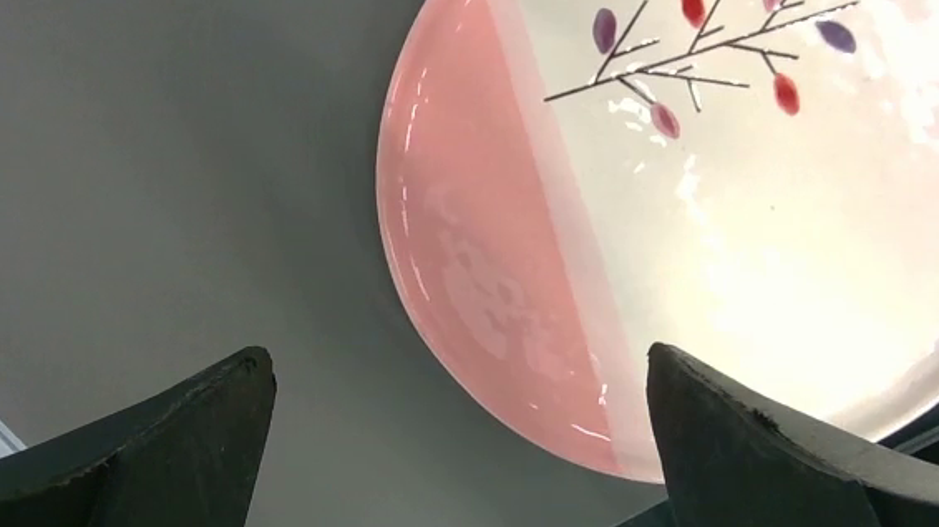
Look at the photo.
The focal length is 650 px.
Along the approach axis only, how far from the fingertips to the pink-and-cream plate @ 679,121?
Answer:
3.5 inches
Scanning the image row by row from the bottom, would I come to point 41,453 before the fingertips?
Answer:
yes
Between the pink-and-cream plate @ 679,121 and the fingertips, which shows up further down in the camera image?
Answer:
the fingertips
